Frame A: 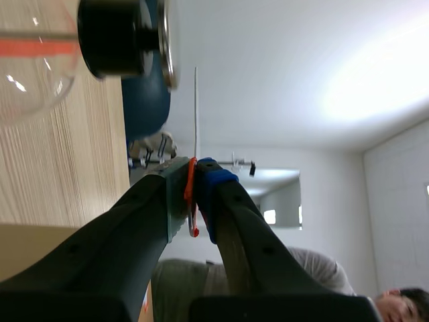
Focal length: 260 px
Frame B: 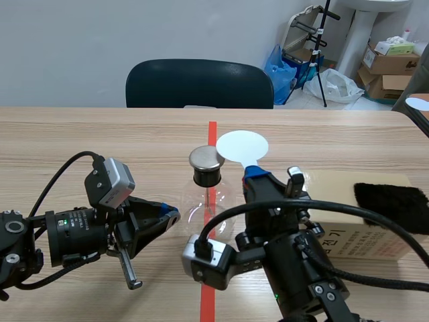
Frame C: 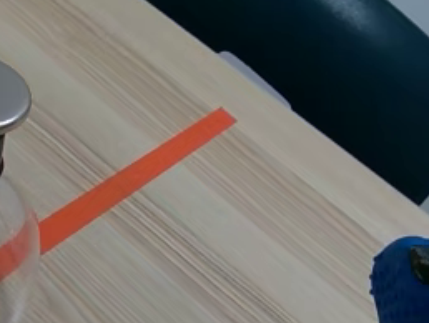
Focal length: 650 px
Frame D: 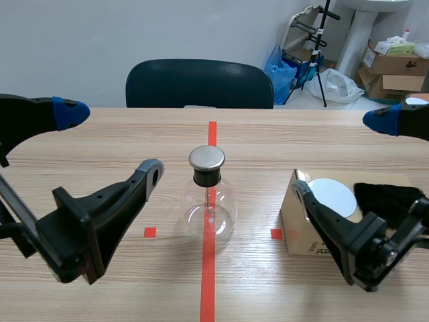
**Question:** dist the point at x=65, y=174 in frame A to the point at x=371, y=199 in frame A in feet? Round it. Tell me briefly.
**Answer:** Around 9 feet.

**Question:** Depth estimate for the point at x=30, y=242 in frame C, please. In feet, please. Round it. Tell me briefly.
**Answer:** Approximately 1 foot.

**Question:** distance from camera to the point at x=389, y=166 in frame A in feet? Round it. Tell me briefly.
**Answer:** About 7 feet from the camera.

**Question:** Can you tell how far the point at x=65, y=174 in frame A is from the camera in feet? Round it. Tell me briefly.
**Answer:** About 1 foot.

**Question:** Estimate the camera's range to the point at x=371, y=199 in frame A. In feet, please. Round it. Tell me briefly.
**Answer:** It's about 8 feet away.

